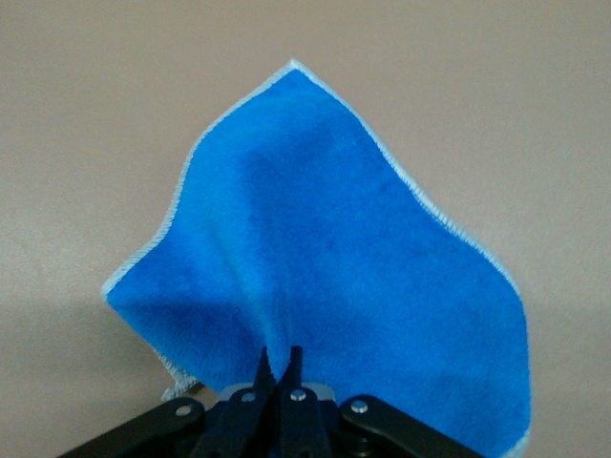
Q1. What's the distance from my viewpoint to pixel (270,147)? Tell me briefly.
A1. Approximately 187 mm.

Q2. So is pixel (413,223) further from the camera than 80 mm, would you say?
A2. Yes.

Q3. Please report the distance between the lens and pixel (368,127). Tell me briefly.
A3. Around 205 mm.

